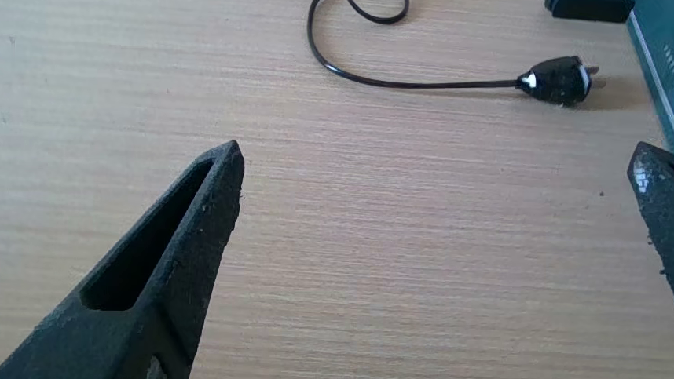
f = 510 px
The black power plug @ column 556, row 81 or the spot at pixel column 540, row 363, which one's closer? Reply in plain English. Between the spot at pixel column 540, row 363 and the black power plug @ column 556, row 81, the one more in the foreground is the spot at pixel column 540, row 363.
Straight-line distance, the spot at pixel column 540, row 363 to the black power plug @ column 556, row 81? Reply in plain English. The direct distance between the spot at pixel column 540, row 363 and the black power plug @ column 556, row 81 works out to 17.8 centimeters.
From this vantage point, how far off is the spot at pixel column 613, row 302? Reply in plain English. The spot at pixel column 613, row 302 lies at roughly 25.6 centimeters from the camera.
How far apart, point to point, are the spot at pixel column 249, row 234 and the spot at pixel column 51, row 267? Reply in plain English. The spot at pixel column 249, row 234 and the spot at pixel column 51, row 267 sit about 9.7 centimeters from each other.
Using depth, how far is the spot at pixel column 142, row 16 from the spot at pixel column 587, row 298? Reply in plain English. The distance from the spot at pixel column 142, row 16 to the spot at pixel column 587, row 298 is 34.6 centimeters.
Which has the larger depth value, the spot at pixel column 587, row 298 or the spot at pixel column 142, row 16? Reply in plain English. In terms of distance to the camera, between the spot at pixel column 587, row 298 and the spot at pixel column 142, row 16 the larger belongs to the spot at pixel column 142, row 16.
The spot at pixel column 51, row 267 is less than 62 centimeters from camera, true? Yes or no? Yes.
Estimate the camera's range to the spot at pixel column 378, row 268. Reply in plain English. Looking through the camera, the spot at pixel column 378, row 268 is about 26.9 centimeters away.
